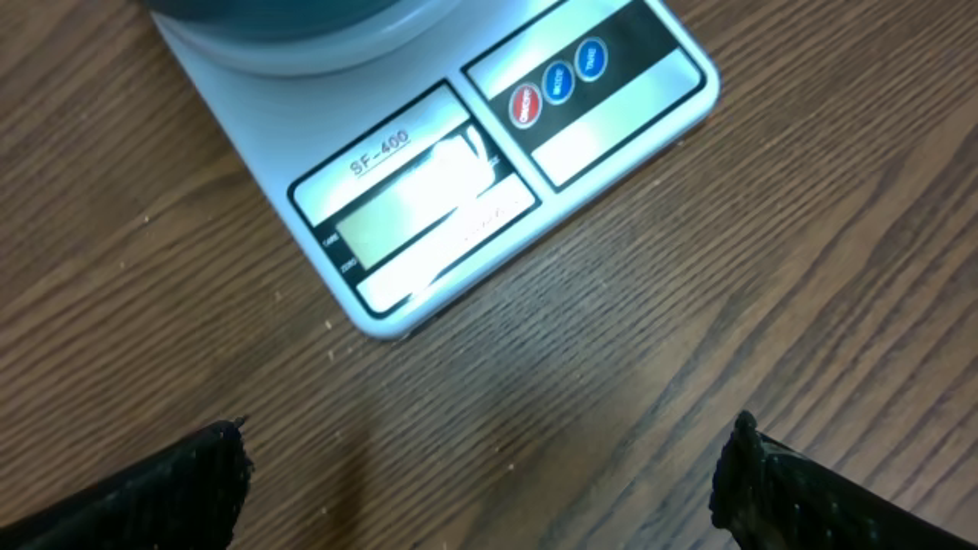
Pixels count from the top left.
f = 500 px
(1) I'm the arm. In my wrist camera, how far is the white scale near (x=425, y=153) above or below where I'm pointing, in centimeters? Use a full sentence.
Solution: The gripper's vertical error to the white scale, expressed in its own frame, is 3.5 centimeters up.
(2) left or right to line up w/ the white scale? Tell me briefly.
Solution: Measured against the claw, the white scale lies left.
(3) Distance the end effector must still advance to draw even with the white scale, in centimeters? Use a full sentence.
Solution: For the fingertips to be even with the white scale, the arm must advance 9.8 centimeters.
